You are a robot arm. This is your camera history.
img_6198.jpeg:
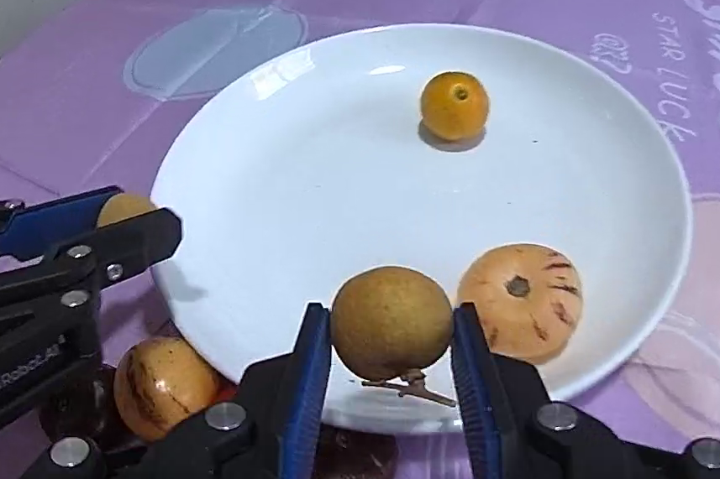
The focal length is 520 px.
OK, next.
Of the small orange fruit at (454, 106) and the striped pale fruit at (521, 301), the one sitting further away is the small orange fruit.
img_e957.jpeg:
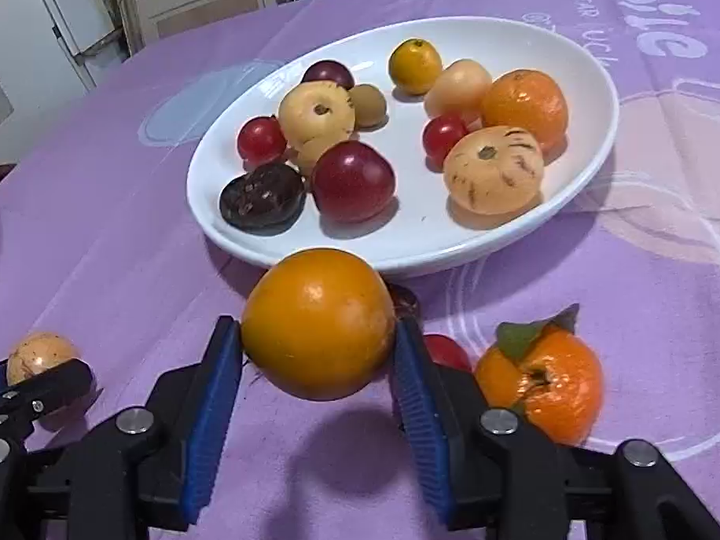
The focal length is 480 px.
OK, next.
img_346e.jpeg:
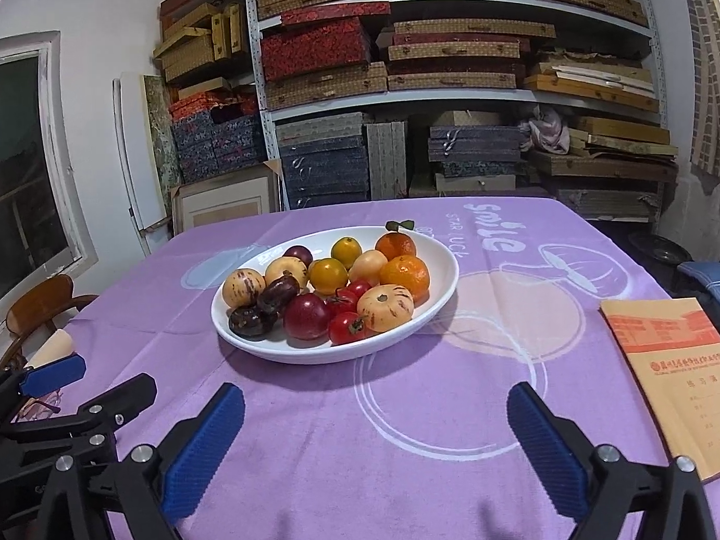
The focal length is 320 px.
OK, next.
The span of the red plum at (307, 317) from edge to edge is 41mm.
